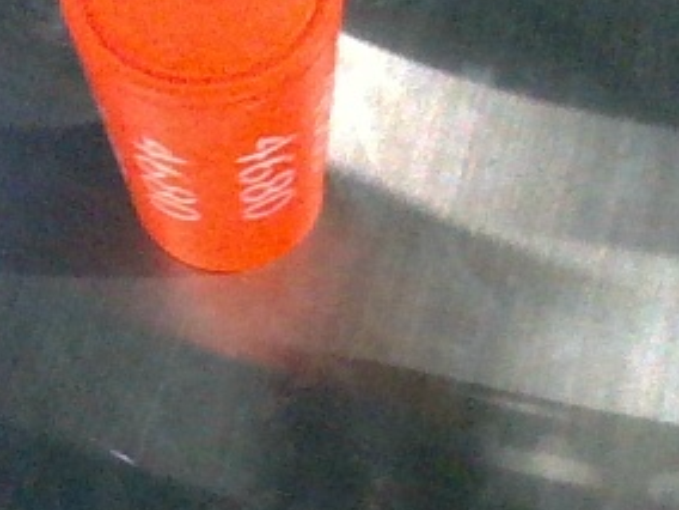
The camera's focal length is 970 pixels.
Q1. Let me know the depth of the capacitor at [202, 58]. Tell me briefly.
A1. It's about 6.5 inches away.

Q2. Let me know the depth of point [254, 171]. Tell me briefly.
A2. It's about 7.7 inches away.

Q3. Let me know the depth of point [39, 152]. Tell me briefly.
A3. It's about 9.8 inches away.

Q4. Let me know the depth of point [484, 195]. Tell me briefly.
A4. It's about 9.9 inches away.

